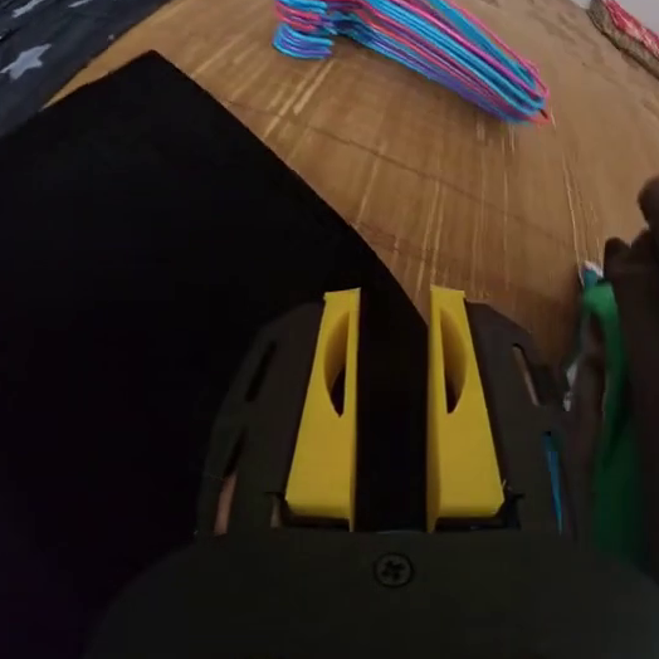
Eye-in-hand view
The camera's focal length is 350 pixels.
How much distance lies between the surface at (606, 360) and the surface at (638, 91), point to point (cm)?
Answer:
about 132.2 cm
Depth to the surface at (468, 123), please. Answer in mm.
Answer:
about 396 mm
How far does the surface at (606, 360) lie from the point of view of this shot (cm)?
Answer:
about 18.1 cm
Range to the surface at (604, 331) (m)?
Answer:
about 0.189 m
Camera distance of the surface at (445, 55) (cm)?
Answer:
about 33.4 cm
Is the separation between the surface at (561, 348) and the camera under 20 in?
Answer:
yes
